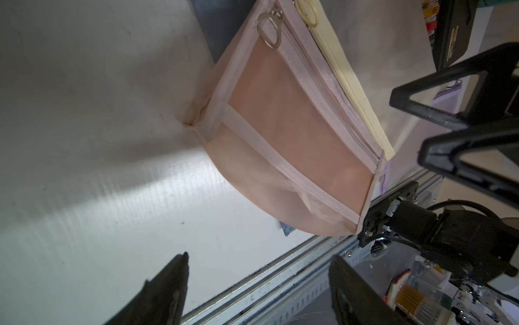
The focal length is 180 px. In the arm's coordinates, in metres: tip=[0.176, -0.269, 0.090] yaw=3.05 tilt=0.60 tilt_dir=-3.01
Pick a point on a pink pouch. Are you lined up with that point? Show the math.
Pink pouch: pixel (295, 126)
Spot straight below the gripper: (204, 192)
Gap right in the picture ≈ 0.075 m
Gap up in the picture ≈ 0.053 m
Picture right, in the arm's axes = (cos(yaw), sin(yaw)) = (cos(3.05), sin(3.05)) = (-0.996, 0.091)
Picture up, in the arm's axes = (-sin(yaw), cos(yaw)) = (-0.091, -0.996)
Move = gap right × picture right + gap up × picture up = 0.075 × (-0.996, 0.091) + 0.053 × (-0.091, -0.996) = (-0.080, -0.046) m
Goal = tip + move = (0.176, -0.269) + (-0.080, -0.046) = (0.096, -0.315) m
Length of the move = √((-0.080)² + (-0.046)²) = 0.092 m
Lined up (within 0.02 m)? 0.092 ≥ 0.02, so no
